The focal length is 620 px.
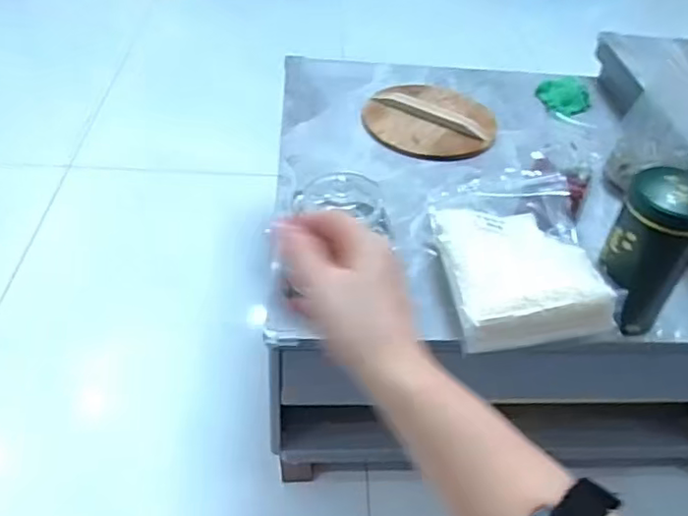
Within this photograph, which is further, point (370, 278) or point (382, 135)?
point (382, 135)

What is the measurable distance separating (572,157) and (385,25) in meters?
1.727

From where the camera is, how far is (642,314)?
2.538ft

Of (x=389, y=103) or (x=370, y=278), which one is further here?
(x=389, y=103)

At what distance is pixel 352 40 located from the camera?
7.491 feet

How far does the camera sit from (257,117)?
1.863m

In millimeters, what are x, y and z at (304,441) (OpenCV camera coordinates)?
(-64, 301, 1024)

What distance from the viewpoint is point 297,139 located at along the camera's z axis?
1067 mm

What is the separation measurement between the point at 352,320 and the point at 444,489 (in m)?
0.104

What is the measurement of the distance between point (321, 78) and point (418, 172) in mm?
335

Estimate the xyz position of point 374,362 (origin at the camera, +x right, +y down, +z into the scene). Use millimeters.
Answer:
(18, 58, 348)

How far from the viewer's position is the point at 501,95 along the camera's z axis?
3.977 feet

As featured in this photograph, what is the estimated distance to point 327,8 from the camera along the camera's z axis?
2466 millimetres

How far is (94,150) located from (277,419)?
111.9cm

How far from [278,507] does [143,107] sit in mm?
1308

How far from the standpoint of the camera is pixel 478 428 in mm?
318

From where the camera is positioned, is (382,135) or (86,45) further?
(86,45)

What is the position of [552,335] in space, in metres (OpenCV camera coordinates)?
(0.254, 0.094, 0.743)

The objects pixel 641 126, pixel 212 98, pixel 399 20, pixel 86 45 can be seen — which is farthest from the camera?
pixel 399 20

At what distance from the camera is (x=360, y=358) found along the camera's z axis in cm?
35.5

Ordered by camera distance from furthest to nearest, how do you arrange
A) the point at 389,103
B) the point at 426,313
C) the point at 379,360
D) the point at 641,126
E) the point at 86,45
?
the point at 86,45 → the point at 389,103 → the point at 641,126 → the point at 426,313 → the point at 379,360

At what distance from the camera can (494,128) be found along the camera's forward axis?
111.2cm

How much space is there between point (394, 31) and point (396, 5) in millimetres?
259
